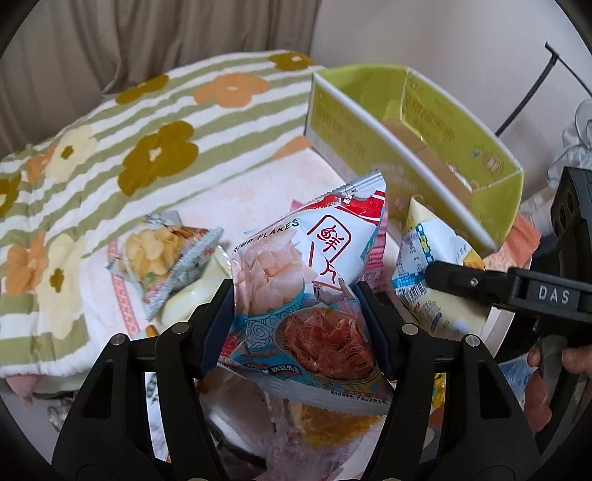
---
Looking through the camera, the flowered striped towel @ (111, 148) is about 54.0cm away.
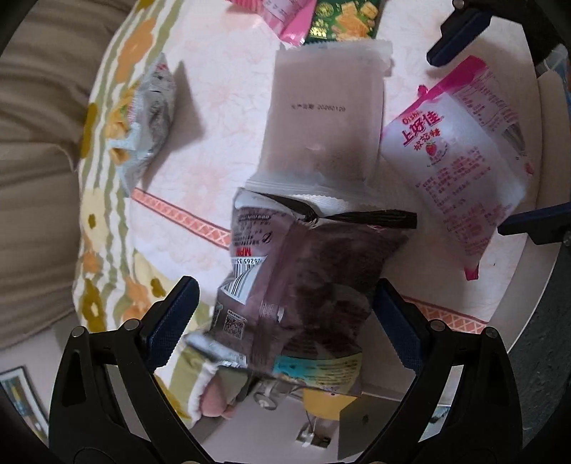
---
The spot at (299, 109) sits 11.3cm from the camera.
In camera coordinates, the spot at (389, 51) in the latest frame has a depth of 10.3cm.
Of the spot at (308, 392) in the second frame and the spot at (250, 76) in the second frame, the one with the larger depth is the spot at (308, 392) in the second frame.
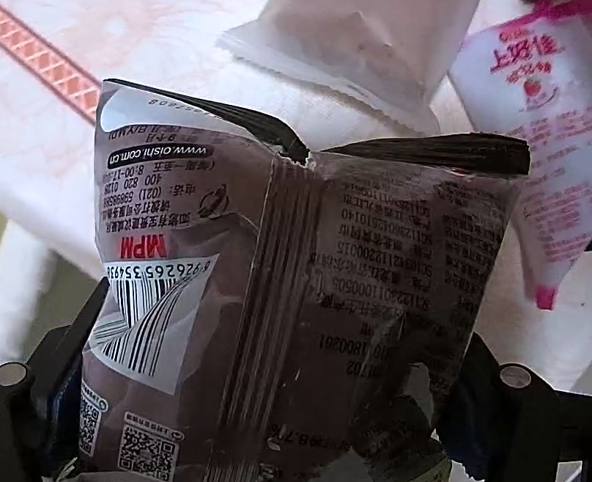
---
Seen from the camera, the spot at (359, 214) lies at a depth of 8.0cm.
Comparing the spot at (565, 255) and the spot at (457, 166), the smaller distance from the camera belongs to the spot at (457, 166).
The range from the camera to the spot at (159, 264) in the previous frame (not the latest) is 21.6cm.
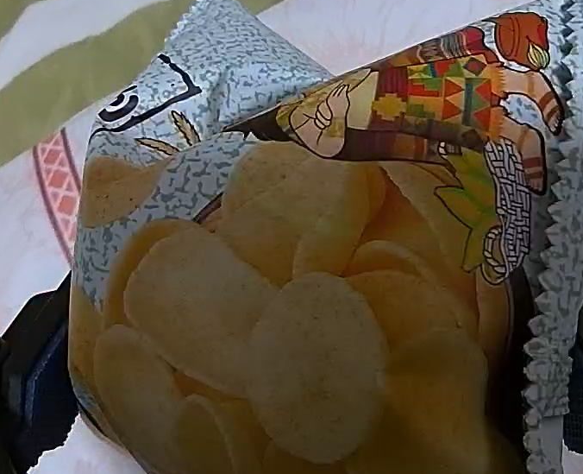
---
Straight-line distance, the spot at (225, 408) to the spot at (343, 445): 1.7cm.
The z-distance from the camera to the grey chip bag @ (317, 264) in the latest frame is 7.4cm.
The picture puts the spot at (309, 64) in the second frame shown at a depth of 10.9cm.
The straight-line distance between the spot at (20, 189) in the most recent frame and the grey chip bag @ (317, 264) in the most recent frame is 16.2cm.
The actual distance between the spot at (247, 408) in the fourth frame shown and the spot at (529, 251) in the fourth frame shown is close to 4.7cm.
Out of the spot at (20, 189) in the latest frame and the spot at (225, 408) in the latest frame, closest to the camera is the spot at (225, 408) in the latest frame.
